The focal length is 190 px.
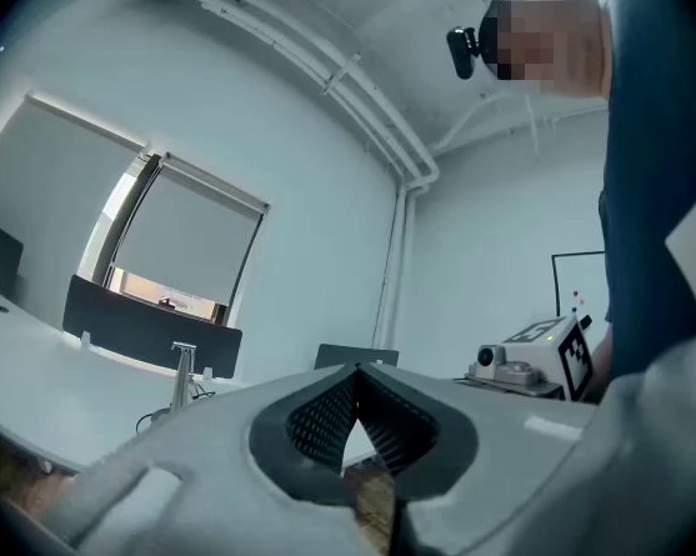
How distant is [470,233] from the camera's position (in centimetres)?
144.2

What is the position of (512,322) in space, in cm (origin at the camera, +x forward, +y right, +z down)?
(102.1, 113.5, 32.5)

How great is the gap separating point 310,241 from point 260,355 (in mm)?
751

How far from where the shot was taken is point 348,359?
1.166 m

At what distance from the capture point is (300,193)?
1193 mm

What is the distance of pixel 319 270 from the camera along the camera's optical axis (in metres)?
1.250

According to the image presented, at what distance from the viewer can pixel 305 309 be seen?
1.165 m

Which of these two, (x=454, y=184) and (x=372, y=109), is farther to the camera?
(x=454, y=184)

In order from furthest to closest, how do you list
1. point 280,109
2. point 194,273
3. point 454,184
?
point 454,184 > point 280,109 > point 194,273

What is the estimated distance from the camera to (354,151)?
1.543 m

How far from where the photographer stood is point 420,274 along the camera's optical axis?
66.33 inches

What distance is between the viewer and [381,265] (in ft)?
5.444

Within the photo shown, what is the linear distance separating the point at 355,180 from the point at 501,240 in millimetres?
1333

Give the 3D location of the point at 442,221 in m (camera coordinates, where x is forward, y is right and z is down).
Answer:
(1.677, 0.932, -0.556)

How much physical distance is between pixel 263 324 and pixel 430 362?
1243 mm

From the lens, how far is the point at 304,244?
1.192 metres

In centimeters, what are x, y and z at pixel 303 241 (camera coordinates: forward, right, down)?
(118.6, -29.0, -23.1)

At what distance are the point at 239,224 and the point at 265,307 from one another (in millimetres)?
529

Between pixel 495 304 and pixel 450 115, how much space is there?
216.6 cm

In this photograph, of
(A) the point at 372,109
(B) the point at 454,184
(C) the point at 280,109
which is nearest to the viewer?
(C) the point at 280,109

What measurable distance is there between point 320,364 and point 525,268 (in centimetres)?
155.9

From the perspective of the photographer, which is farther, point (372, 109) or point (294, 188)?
point (372, 109)

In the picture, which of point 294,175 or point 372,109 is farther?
point 372,109
